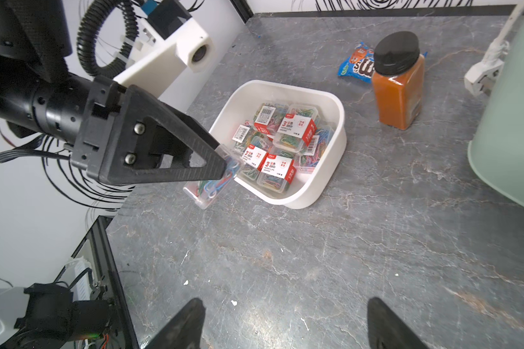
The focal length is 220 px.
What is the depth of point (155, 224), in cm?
49.3
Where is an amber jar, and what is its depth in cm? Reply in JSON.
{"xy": [397, 77], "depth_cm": 22.7}
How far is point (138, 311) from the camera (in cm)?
41.7
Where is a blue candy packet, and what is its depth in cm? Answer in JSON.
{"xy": [357, 67], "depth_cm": 35.0}
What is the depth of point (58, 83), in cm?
17.2
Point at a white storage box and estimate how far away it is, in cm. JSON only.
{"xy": [258, 91], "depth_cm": 40.0}
